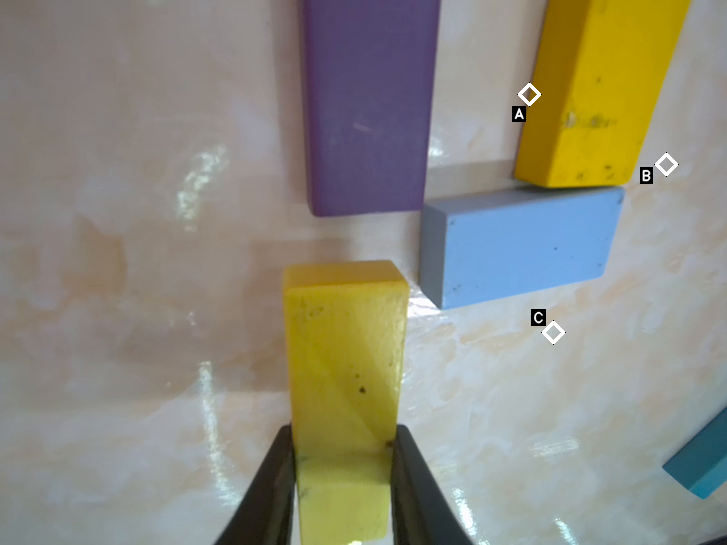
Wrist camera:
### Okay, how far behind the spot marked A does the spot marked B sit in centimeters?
2.6

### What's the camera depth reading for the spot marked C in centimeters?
13.5

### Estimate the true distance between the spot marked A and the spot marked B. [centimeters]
6.7

